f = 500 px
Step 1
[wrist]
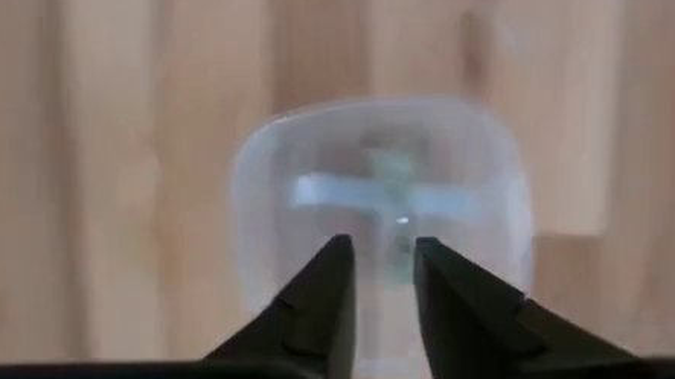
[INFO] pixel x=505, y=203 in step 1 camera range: 8 inches
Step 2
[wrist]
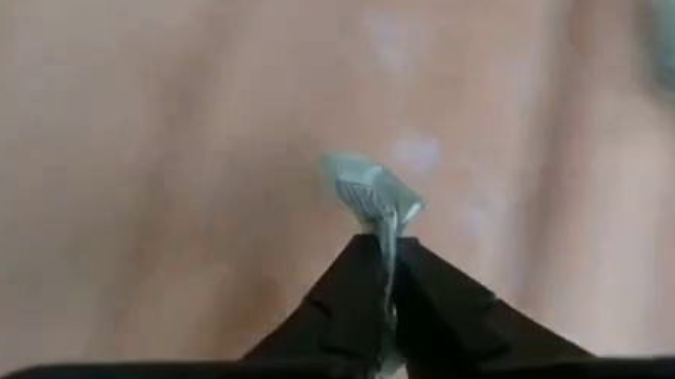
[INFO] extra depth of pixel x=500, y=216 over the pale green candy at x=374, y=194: 1 inch
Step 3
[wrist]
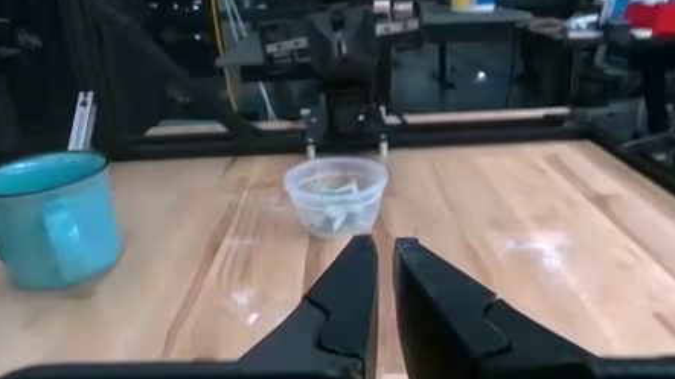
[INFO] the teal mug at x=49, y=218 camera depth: 16 inches
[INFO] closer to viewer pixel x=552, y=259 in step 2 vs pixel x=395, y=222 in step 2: pixel x=395, y=222 in step 2
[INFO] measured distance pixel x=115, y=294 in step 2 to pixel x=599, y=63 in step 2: 6 inches
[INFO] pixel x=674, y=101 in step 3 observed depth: 111 inches
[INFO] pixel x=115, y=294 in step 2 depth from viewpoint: 4 inches
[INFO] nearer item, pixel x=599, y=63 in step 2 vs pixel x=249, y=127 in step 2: pixel x=249, y=127 in step 2
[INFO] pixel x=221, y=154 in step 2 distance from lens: 5 inches
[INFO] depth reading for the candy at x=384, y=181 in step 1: 8 inches
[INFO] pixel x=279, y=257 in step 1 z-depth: 8 inches
